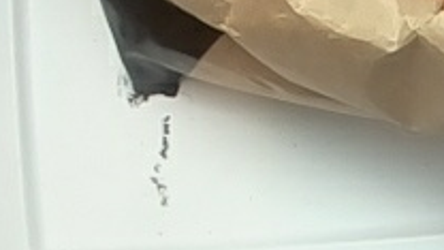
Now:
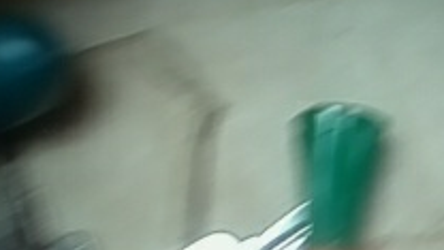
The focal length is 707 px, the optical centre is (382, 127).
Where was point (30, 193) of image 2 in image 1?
out of view
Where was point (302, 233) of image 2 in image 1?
out of view
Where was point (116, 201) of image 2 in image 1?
out of view
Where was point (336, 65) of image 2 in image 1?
out of view
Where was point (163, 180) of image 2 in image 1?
out of view
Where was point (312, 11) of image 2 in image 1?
out of view
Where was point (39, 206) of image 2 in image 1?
out of view
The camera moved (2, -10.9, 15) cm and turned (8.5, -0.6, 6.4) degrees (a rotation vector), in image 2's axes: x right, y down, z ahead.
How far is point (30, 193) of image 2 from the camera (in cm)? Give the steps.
Same point in image 1: out of view, so can't triangulate
Depth by eye ~ 16.3 cm
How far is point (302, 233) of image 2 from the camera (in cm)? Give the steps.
Same point in image 1: out of view, so can't triangulate
Depth by eye ~ 15.9 cm
